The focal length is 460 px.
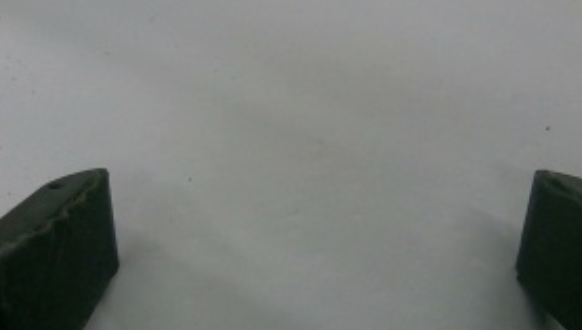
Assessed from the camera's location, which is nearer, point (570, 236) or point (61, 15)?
point (570, 236)

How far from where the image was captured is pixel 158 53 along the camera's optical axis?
13.5cm

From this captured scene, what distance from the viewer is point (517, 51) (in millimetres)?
136

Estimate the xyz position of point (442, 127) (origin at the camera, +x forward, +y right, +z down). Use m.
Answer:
(0.127, 0.041, -0.010)

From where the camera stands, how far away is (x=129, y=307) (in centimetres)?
11.0

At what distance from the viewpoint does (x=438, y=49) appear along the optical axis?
5.34 inches

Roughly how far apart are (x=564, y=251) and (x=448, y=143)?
0.158ft

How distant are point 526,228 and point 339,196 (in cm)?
4.3

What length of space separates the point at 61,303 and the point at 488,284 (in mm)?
93

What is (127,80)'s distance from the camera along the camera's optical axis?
13.2cm

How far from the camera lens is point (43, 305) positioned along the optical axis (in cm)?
6.3

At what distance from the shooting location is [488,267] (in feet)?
0.371

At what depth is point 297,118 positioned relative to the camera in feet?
0.413

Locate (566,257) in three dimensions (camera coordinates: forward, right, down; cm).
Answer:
(8.1, 4.8, 1.6)

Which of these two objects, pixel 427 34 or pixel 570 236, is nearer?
pixel 570 236

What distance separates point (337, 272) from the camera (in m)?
0.112

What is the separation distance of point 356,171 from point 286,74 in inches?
1.38

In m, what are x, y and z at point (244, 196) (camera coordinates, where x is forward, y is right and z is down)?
(0.119, -0.012, 0.008)

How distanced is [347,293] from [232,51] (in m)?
0.076

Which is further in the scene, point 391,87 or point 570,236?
point 391,87
